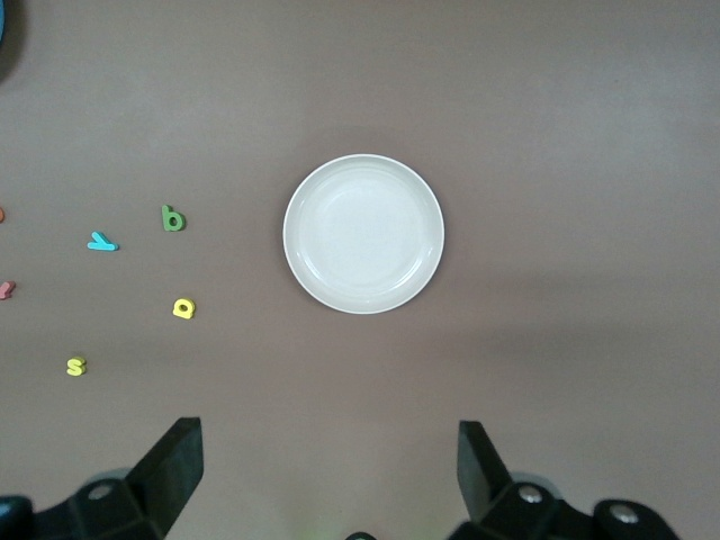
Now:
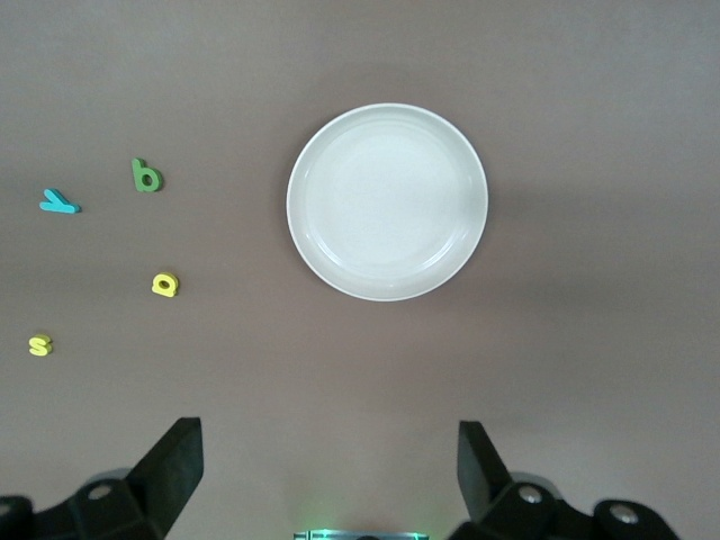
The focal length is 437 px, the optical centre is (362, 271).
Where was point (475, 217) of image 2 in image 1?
[435, 243]
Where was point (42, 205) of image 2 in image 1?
[89, 245]
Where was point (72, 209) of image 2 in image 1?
[112, 247]
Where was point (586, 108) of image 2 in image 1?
[516, 153]
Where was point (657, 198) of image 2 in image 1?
[584, 222]
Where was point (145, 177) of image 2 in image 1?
[172, 219]
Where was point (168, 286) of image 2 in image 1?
[186, 309]
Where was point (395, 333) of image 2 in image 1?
[378, 345]
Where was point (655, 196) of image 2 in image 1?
[582, 220]
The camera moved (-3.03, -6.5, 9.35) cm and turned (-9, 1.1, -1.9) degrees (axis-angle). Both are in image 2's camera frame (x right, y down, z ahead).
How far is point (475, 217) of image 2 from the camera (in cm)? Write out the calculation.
In image 1: (435, 243)
Lens distortion: small
Corrected for the turn = (435, 243) rotated by (9, -1.1, 1.9) degrees = (430, 175)
Parallax in x = 430 − 475 = -45 px
Pixels from centre = 430 − 362 = 68 px
Depth = (focal length × move right − pixels from centre × move ahead) ÷ parallax = (437 × (-3.03) − 68 × 9.35) ÷ (-45) = (-1324.11 − 635.8) ÷ (-45) = -1959.91 ÷ (-45) = 43.6 cm
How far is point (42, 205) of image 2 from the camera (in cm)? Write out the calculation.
In image 1: (89, 245)
Lens distortion: small
Corrected for the turn = (89, 245) rotated by (9, -1.1, 1.9) degrees = (73, 164)
Parallax in y = 164 − 205 = -41 px
Pixels from centre = 164 − 271 = -107 px
Depth = (focal length × move down − pixels from centre × move ahead) ÷ parallax = (437 × (-6.5) − (-107) × 9.35) ÷ (-41) = (-2840.5 − (-1000.45)) ÷ (-41) = -1840.05 ÷ (-41) = 44.9 cm
